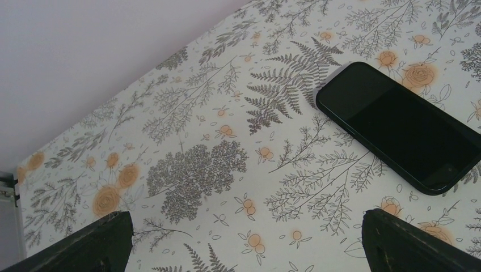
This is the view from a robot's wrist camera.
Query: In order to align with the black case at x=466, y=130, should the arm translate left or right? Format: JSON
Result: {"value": "right"}
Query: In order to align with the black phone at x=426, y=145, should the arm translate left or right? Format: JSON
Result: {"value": "right"}
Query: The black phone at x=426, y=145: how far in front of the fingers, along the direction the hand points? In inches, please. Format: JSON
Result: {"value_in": 5.4}
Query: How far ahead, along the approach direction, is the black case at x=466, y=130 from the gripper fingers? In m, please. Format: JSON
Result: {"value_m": 0.139}
